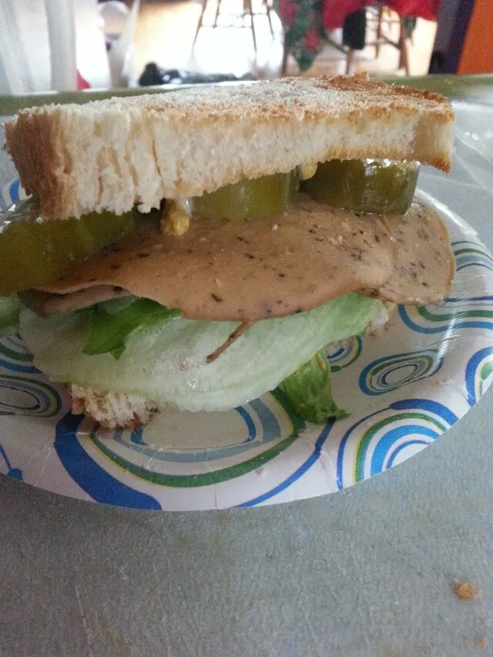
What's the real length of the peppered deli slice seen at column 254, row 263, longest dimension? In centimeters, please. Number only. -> 10.0
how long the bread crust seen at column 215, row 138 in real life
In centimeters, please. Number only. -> 10.4
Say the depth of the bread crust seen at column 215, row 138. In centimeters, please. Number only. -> 17.3
